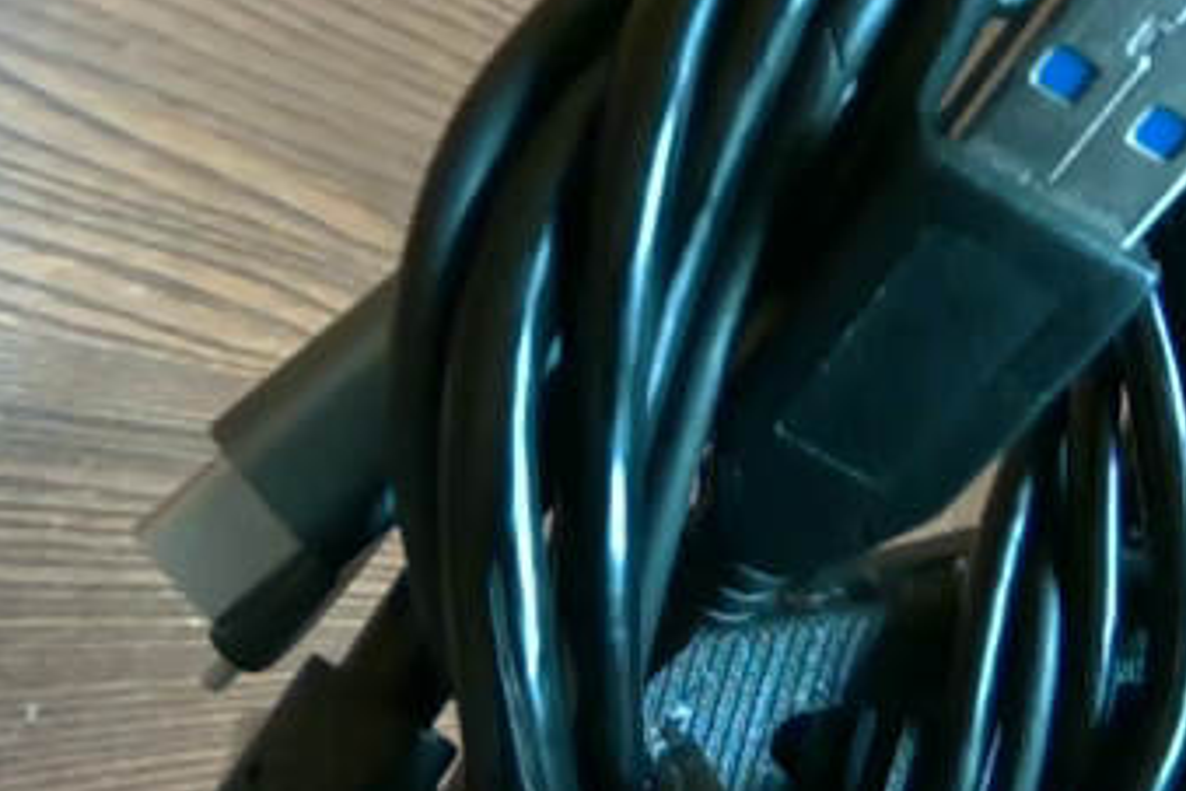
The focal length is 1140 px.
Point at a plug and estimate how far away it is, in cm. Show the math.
Pixel: (981, 278)
Opposite edges: (858, 208), (1093, 359)
Span in pixels = √((1093 − 858)² + (359 − 208)²) = 279 px
Actual span ≈ 2.1 cm
Depth = focal length × actual span ÷ span in pixels = 1140 × 2.1 ÷ 279 = 8.6 cm
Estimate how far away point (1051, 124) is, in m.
0.084
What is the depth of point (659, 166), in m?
0.077
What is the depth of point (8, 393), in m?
0.226
